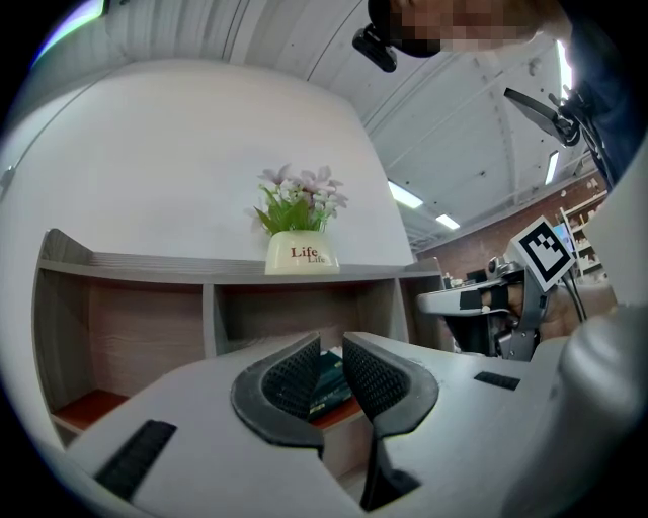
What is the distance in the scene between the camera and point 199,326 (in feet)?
0.667

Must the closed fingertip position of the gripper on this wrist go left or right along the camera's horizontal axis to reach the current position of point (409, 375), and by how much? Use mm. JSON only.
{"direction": "right", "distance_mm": 28}

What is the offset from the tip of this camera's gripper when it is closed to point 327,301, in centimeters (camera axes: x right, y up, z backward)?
(-1.0, -5.5, -23.8)

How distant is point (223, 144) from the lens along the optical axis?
328 millimetres

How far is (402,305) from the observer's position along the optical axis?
0.278 meters

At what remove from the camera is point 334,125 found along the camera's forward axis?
670mm

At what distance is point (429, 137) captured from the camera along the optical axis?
1.476 metres

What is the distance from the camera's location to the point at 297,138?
0.484m

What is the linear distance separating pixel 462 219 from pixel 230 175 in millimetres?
4941

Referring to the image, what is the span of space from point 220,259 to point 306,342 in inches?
10.17

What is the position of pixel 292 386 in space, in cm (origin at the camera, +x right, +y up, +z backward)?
(-2.0, -7.2, -6.7)

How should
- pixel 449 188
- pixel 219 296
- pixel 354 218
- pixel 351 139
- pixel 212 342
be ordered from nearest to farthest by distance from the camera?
pixel 212 342 → pixel 219 296 → pixel 354 218 → pixel 351 139 → pixel 449 188

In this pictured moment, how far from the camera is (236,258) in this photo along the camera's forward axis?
0.894 feet

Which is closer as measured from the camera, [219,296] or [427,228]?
[219,296]

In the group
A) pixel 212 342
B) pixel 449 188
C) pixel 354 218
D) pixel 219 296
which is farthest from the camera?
pixel 449 188

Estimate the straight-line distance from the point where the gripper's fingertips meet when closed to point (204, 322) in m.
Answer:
0.135

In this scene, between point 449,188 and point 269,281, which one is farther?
point 449,188

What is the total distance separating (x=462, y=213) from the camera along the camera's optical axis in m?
3.103

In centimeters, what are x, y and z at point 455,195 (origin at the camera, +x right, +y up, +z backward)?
(260.6, 123.7, -249.9)

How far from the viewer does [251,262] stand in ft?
0.923

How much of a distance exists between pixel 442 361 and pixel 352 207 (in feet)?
1.603

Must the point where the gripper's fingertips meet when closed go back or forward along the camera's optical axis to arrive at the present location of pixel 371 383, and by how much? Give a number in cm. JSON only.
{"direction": "back", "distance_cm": 3.6}

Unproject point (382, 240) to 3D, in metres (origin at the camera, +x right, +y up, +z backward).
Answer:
(0.189, 0.054, -0.518)

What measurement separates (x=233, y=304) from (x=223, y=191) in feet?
0.822

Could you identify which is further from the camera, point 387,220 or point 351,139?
point 351,139

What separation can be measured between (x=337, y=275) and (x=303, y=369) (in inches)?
6.11

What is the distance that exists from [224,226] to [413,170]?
2.619m
